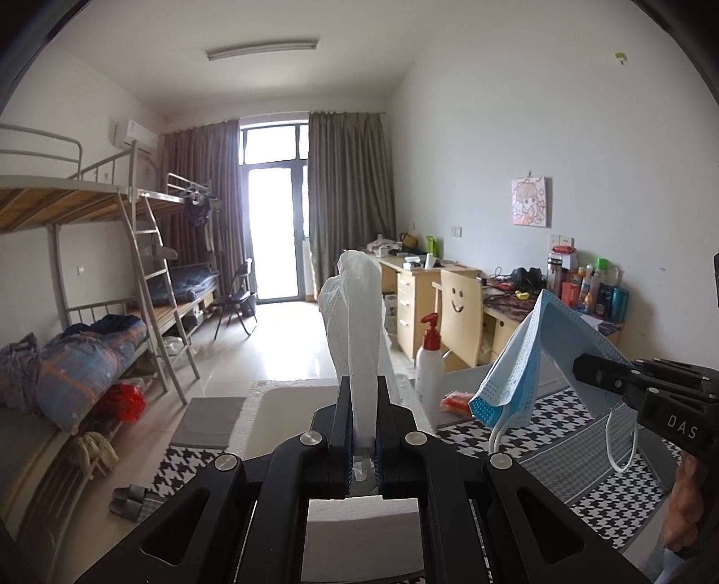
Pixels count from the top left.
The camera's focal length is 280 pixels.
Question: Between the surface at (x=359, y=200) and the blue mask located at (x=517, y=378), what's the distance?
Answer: They're about 3837 mm apart.

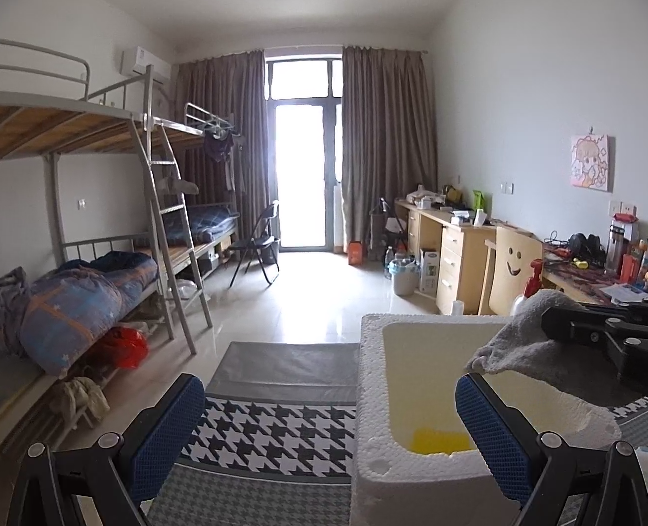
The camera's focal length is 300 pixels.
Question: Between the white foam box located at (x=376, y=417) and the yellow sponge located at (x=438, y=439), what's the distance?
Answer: They're about 162 mm apart.

